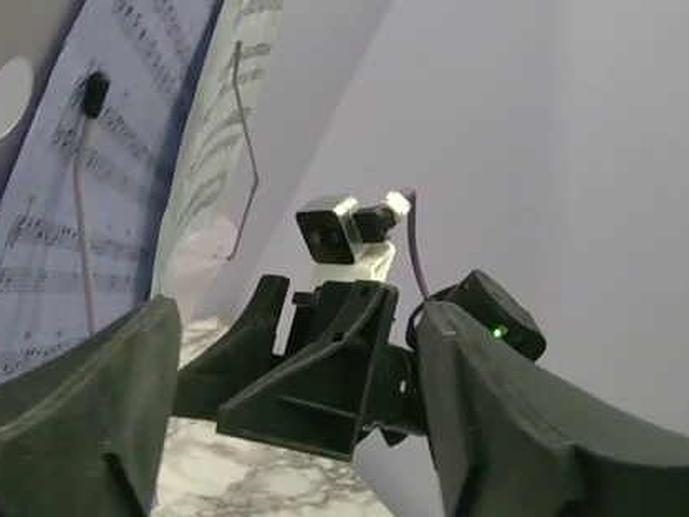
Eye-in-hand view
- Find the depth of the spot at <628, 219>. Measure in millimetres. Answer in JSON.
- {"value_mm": 842}
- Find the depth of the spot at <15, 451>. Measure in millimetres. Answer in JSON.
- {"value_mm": 69}
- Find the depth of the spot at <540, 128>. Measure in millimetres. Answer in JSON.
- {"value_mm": 913}
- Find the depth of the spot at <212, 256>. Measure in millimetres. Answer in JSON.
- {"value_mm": 501}
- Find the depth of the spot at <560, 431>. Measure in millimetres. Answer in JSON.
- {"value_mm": 76}
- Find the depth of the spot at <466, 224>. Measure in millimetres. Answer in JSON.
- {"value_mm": 987}
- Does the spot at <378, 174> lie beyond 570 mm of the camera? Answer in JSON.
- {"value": true}
